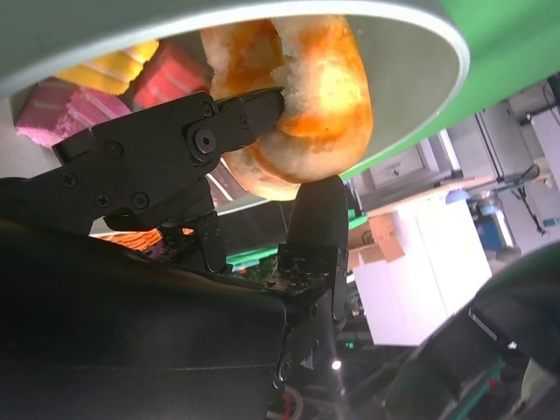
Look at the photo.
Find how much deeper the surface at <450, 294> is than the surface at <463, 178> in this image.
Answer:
About 0.38 meters
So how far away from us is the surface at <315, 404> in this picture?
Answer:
About 5.31 meters
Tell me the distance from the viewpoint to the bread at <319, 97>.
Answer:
About 0.11 meters
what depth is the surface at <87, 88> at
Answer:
About 0.14 meters
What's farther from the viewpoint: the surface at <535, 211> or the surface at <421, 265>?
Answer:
The surface at <535, 211>
